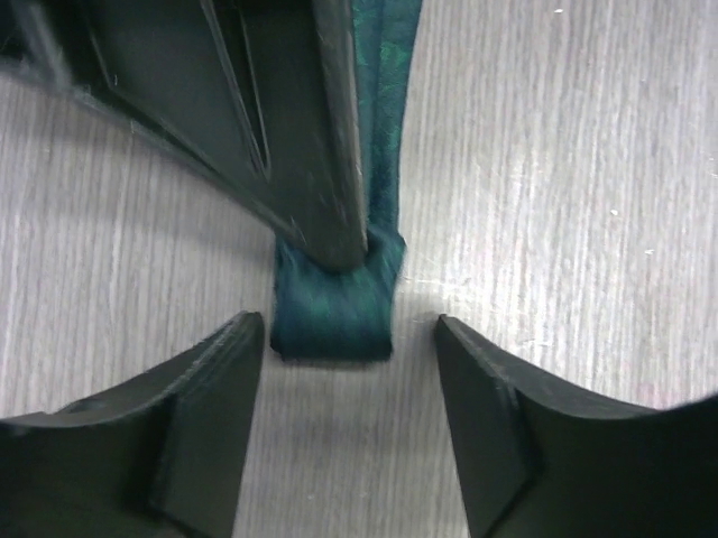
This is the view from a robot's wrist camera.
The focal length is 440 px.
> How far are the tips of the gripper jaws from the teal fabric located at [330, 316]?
0.014m
